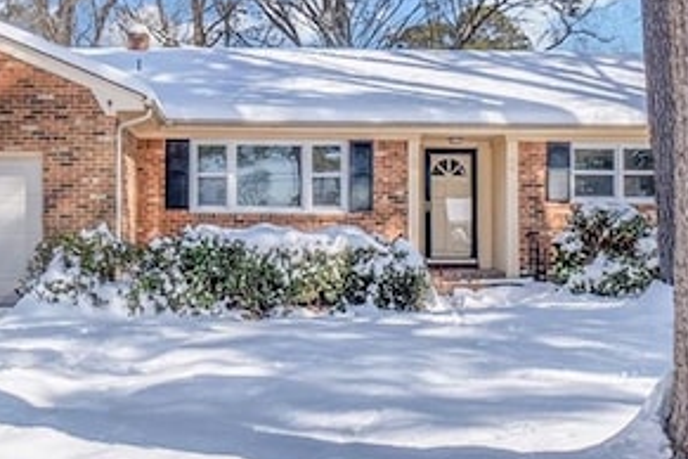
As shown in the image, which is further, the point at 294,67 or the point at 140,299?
the point at 294,67

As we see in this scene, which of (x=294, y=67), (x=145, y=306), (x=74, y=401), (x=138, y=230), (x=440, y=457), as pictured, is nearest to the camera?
(x=440, y=457)

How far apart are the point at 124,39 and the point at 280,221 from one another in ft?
43.2

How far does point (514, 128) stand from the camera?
1375 cm

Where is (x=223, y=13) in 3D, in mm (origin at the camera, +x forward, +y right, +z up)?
(24180, -3320, 5941)

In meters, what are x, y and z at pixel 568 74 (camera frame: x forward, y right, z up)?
(16.23, 4.02, 2.80)

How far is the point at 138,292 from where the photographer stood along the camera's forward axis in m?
9.70

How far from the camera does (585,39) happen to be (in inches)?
895

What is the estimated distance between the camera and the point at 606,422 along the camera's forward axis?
4.99 m

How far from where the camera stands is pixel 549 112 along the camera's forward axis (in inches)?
548

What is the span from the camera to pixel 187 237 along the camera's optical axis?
33.9 feet

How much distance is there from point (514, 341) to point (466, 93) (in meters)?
7.56

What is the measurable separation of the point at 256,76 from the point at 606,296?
686 centimetres

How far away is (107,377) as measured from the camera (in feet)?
21.1

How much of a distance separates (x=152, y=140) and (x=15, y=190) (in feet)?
8.45

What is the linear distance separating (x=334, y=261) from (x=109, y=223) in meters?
2.94

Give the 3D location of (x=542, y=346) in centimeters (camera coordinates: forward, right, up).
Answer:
(745, 161, -94)

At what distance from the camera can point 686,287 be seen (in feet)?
12.0

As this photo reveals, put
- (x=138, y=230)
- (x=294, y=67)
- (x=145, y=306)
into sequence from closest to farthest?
(x=145, y=306), (x=138, y=230), (x=294, y=67)

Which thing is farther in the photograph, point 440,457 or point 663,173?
point 663,173

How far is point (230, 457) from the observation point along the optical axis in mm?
4477

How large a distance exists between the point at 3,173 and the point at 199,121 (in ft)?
9.89

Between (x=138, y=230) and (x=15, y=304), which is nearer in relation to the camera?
(x=15, y=304)
